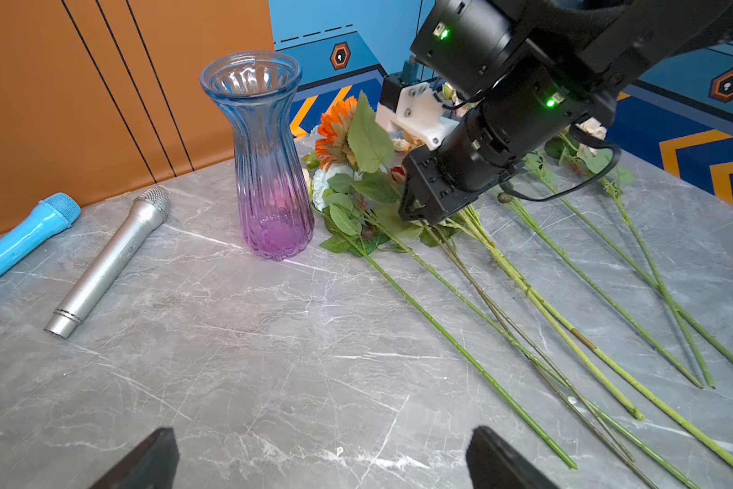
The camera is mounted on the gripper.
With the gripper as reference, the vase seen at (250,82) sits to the left.
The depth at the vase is three hundred thirty millimetres.
